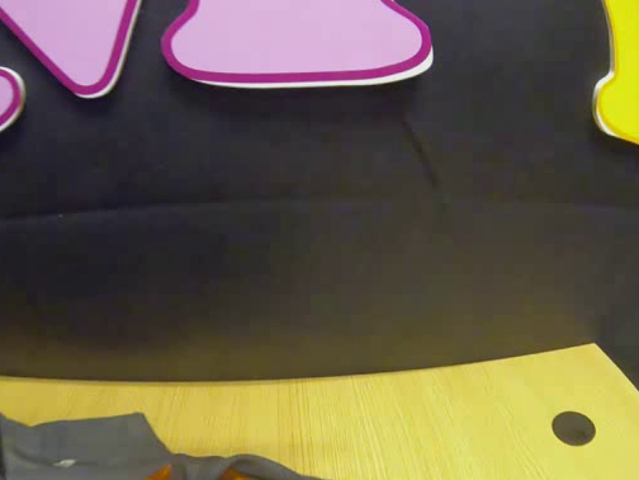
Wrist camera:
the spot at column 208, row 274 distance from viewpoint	294 mm
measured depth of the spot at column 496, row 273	341 mm
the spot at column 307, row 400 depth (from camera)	383 mm
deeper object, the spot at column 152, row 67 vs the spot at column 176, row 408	the spot at column 176, row 408
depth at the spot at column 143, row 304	302 mm
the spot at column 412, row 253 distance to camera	313 mm
